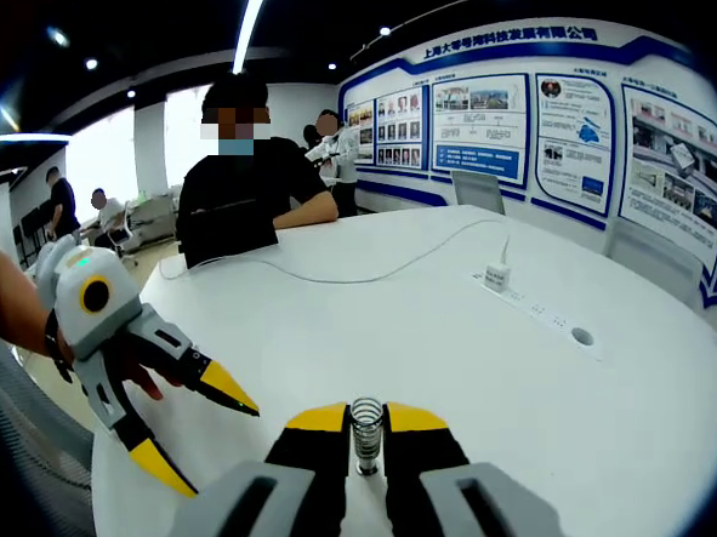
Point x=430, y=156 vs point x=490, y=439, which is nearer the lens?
point x=490, y=439

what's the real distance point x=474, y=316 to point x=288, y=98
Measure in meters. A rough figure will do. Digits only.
4.99

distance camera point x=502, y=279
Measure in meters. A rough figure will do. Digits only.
0.34

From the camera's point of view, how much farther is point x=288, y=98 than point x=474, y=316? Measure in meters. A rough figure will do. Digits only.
3.53

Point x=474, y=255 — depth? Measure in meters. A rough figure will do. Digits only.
0.50

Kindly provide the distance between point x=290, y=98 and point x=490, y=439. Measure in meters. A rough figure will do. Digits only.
5.14

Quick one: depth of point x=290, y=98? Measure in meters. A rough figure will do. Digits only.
3.85

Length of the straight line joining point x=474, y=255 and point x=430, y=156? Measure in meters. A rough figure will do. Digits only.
2.56

